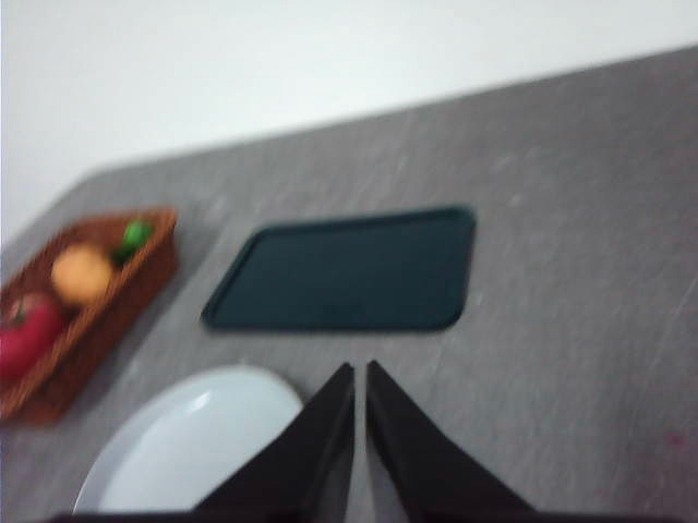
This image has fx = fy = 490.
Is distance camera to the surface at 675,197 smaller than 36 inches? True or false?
true

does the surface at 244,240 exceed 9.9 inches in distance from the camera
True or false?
true

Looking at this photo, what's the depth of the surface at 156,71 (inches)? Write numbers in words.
thirty-one inches

